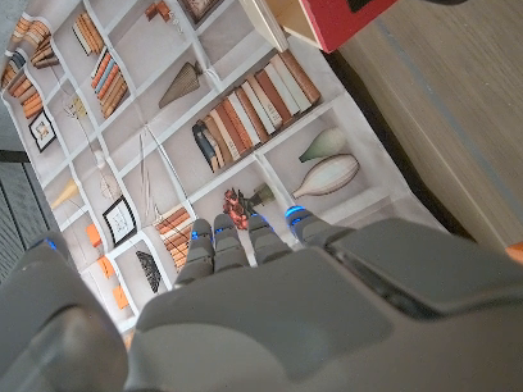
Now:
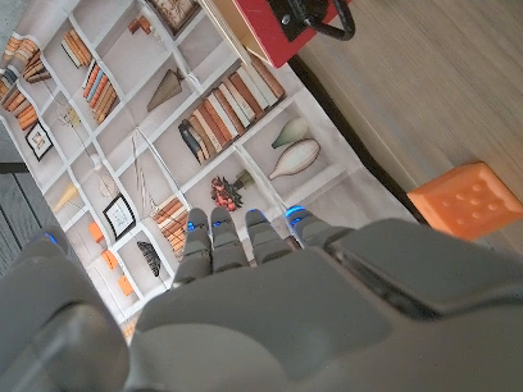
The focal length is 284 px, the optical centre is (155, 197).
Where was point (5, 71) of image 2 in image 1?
[14, 54]
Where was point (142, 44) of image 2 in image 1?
[159, 32]
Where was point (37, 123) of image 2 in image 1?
[42, 112]
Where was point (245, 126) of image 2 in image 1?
[269, 133]
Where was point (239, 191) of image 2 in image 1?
[255, 207]
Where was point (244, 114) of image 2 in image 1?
[269, 119]
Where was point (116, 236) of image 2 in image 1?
[114, 242]
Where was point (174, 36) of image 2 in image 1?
[196, 25]
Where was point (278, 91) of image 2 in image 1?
[313, 95]
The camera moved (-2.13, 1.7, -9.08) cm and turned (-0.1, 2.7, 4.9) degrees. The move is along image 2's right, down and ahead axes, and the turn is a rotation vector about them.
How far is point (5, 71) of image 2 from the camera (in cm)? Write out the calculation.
Match in image 1: (14, 54)
Lens distortion: small, but non-square pixels can throw off triangulation
Depth by eye ≈ 106.4 cm
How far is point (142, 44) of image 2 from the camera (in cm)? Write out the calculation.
Match in image 1: (159, 32)
Lens distortion: small, but non-square pixels can throw off triangulation
Depth by eye ≈ 83.4 cm
